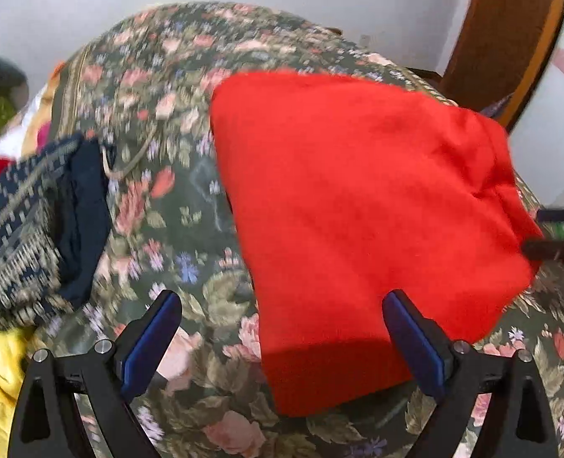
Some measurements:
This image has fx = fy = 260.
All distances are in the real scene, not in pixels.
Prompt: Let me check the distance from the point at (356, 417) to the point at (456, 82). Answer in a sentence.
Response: A string stretched from the point at (356, 417) to the point at (456, 82) would measure 234.8 centimeters.

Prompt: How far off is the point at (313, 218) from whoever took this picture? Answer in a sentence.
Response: Measured from the camera, the point at (313, 218) is 14.0 centimeters away.

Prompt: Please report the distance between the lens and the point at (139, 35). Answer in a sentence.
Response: In this image, the depth of the point at (139, 35) is roughly 38.7 centimeters.

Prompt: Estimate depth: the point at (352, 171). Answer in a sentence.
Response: Measured from the camera, the point at (352, 171) is 14.7 centimeters away.

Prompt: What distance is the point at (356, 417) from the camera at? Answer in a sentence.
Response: The camera is separated from the point at (356, 417) by 11.0 centimeters.

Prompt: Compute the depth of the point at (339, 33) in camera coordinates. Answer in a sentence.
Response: Relative to the camera, the point at (339, 33) sits at a depth of 70.1 centimeters.

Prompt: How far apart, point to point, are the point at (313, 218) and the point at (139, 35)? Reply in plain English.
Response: Straight-line distance, the point at (313, 218) to the point at (139, 35): 60.2 centimeters.

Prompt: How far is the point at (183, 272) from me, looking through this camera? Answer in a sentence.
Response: The point at (183, 272) sits 18.3 centimeters from the camera.

